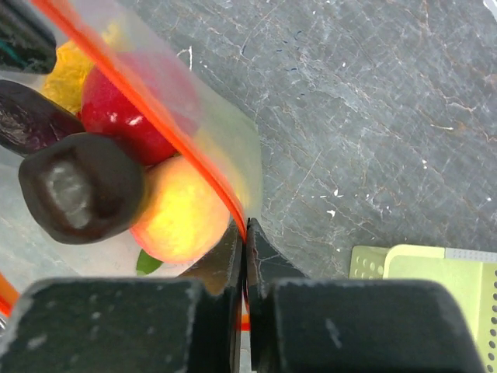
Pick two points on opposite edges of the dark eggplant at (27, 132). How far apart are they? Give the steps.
True size ≈ 3.8 cm
Edge pixels: (17, 153), (46, 97)
Apparent size = √((46 - 17)² + (153 - 97)²) = 63 px
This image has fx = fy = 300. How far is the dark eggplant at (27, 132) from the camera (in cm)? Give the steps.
Depth = focal length × true size / apparent size = 300 × 3.8 / 63 = 18.1 cm
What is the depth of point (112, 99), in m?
0.181
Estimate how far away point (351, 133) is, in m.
0.373
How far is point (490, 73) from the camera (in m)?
0.407
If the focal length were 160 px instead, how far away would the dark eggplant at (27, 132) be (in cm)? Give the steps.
Depth = focal length × true size / apparent size = 160 × 3.8 / 63 = 9.7 cm
